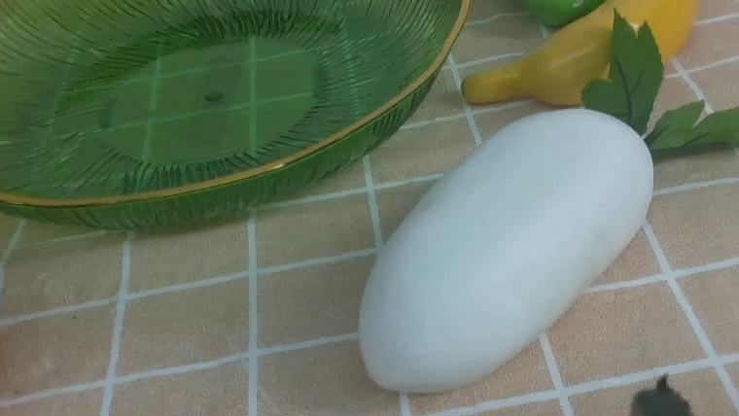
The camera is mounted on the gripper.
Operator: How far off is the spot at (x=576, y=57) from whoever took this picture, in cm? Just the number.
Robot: 37.7
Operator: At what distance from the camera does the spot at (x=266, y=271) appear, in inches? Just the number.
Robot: 13.2
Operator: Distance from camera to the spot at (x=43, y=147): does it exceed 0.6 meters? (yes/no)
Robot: no
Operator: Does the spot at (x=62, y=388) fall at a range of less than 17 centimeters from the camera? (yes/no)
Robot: no
